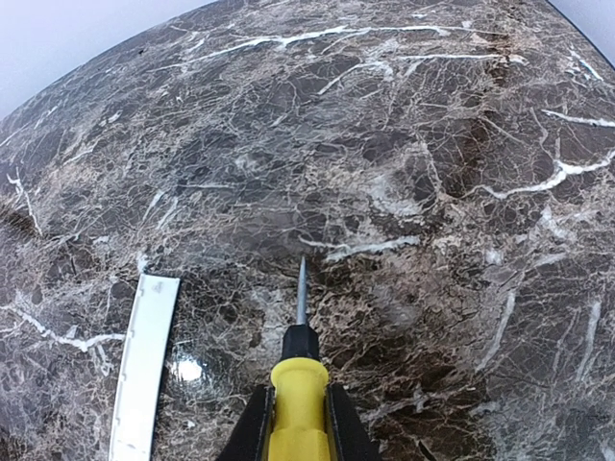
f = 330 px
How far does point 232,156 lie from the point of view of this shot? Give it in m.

0.204

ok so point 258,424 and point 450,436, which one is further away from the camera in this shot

point 450,436

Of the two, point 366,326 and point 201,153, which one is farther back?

point 201,153

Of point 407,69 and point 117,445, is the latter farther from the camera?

nope

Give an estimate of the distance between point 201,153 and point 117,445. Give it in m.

0.191

